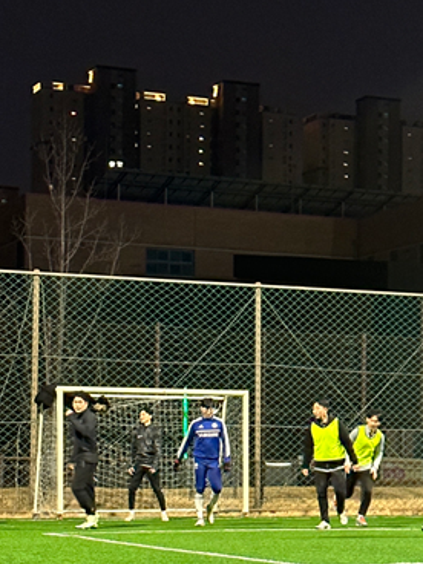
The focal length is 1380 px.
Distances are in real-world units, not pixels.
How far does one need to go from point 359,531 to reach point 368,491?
171 centimetres

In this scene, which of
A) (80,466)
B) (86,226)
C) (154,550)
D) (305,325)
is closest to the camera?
(154,550)

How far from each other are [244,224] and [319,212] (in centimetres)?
625

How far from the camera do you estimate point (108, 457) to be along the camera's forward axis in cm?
2406

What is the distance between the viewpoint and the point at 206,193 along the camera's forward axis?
71.7 metres

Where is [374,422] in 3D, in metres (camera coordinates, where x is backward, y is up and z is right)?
(-20.27, -2.08, 2.42)

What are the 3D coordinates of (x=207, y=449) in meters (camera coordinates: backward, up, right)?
(-19.42, -2.37, -0.06)

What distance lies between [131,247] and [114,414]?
4316cm

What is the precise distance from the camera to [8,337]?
1227 inches

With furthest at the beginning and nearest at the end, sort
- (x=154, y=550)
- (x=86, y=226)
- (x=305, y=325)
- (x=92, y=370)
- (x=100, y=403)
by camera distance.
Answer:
1. (x=86, y=226)
2. (x=305, y=325)
3. (x=92, y=370)
4. (x=100, y=403)
5. (x=154, y=550)

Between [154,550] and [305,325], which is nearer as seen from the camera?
[154,550]

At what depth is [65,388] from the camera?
19640 millimetres

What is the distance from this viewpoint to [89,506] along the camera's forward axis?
59.7ft

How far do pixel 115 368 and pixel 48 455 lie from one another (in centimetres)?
1320

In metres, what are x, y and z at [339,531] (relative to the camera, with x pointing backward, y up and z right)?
(-18.17, -3.33, 1.71)

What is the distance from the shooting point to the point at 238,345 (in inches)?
1749

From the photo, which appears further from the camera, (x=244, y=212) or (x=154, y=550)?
(x=244, y=212)

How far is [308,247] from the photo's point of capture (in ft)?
240

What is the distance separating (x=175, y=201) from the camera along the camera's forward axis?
2817 inches

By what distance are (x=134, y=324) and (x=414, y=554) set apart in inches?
844

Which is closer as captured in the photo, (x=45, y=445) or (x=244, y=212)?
(x=45, y=445)

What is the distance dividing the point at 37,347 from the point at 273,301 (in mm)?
31752

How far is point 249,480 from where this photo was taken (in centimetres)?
2160
